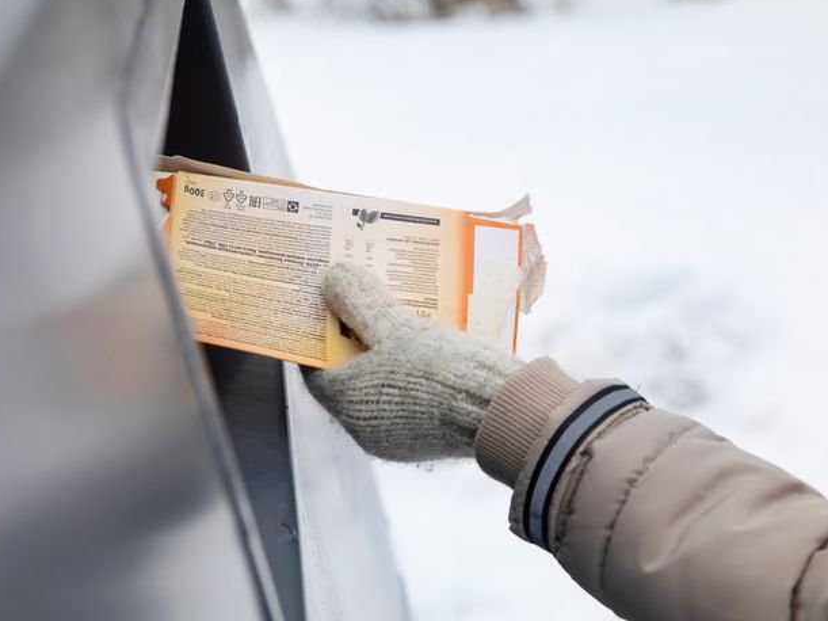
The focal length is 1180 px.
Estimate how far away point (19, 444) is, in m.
0.441
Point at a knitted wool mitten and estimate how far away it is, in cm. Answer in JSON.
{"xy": [405, 376], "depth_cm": 76.1}
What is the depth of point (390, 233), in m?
0.786
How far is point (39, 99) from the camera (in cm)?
45.5
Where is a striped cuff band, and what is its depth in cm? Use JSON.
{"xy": [565, 453], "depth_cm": 70.9}
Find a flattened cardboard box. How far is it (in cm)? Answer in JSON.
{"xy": [312, 231], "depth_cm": 77.3}
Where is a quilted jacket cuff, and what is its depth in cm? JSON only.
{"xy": [522, 418], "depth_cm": 72.6}
